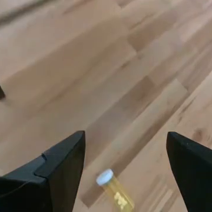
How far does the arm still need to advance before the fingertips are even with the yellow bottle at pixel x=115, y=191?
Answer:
~13 cm
